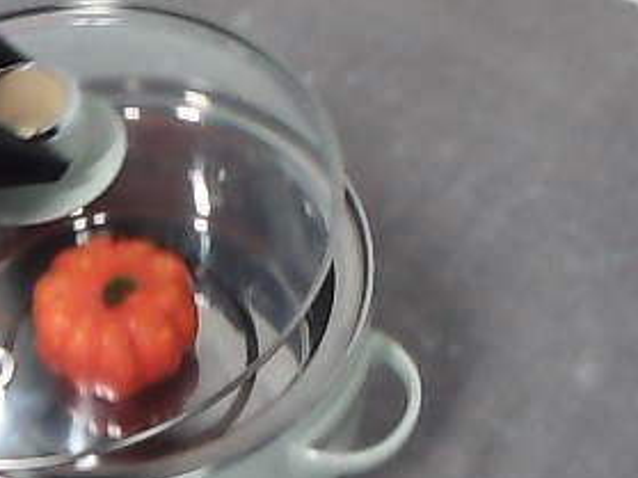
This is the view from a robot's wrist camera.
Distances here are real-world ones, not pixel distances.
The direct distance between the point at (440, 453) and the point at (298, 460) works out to fifteen centimetres.
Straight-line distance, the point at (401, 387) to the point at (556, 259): fourteen centimetres.
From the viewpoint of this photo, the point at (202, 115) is fifty-two centimetres away.
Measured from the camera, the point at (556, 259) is sixty-five centimetres away.
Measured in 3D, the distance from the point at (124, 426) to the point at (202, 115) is sixteen centimetres.
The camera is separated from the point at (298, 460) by forty-three centimetres.
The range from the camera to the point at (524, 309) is sixty-three centimetres.
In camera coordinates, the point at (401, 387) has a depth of fifty-nine centimetres.
